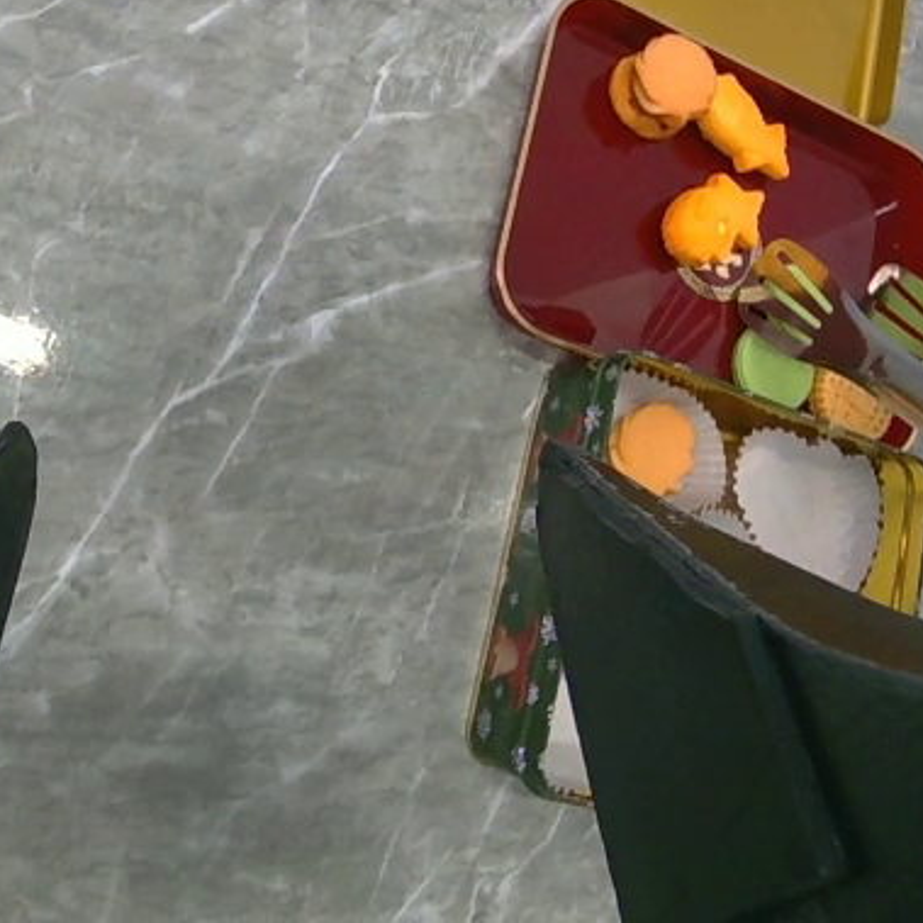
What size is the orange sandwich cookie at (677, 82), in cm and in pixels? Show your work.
Real size ≈ 3.8 cm
Edges: (677, 35), (677, 118)
Size in pixels = 118 - 35 = 83 px
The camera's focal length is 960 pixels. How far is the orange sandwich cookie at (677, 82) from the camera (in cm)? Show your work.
Distance = focal length * real size / size in pixels = 960 * 3.8 / 83 = 44.0 cm
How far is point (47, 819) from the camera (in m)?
0.329
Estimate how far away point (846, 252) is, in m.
0.484
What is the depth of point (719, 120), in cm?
44.5
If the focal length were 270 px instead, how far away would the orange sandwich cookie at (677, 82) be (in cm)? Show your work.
Distance = focal length * real size / size in pixels = 270 * 3.8 / 83 = 12.4 cm
